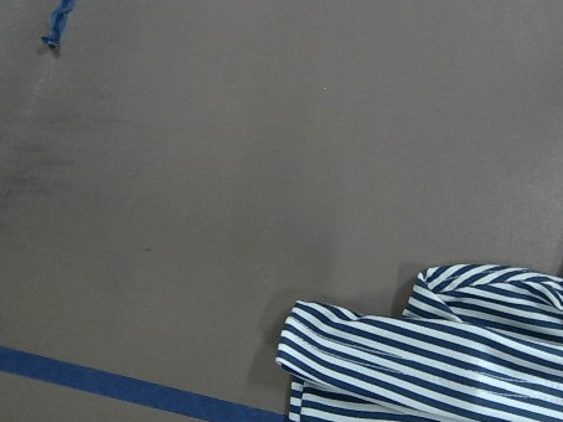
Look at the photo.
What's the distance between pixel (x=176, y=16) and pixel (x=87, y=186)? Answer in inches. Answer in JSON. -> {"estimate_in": 4.0}
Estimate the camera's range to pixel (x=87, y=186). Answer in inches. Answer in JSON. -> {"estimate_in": 11.1}
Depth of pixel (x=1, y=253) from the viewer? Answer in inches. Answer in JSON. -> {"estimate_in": 10.8}
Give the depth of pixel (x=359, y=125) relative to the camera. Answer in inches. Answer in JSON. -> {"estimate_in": 11.5}
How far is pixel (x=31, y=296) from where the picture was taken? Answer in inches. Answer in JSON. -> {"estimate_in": 10.6}
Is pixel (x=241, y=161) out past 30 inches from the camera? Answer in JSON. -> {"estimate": false}
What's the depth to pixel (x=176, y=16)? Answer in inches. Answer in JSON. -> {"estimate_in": 12.1}
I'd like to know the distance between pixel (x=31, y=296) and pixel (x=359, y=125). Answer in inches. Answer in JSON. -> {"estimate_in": 6.9}
